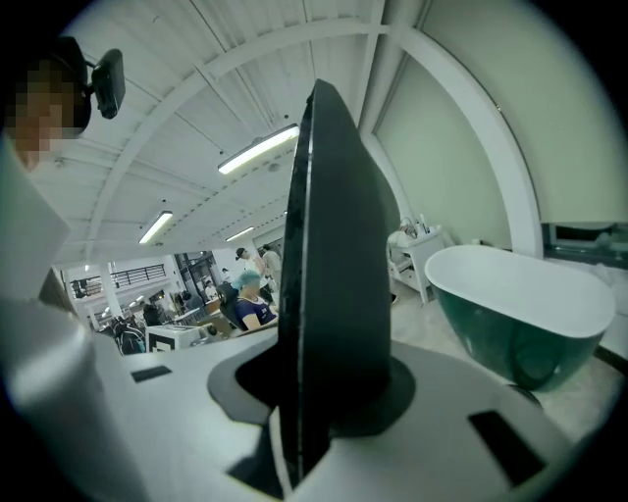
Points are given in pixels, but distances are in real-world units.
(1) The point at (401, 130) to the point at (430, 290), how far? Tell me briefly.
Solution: About 2.12 m apart.
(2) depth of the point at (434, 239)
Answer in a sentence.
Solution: I'd estimate 1.40 m.
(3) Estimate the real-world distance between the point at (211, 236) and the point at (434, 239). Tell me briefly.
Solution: 5.50 m
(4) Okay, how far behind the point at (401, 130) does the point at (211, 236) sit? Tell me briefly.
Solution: 2.82 m.
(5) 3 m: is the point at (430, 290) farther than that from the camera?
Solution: No.
